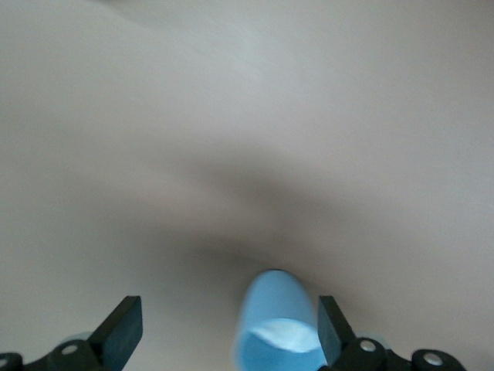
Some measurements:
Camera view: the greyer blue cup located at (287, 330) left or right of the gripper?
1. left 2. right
2
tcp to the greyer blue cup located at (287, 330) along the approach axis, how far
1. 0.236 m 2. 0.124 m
2
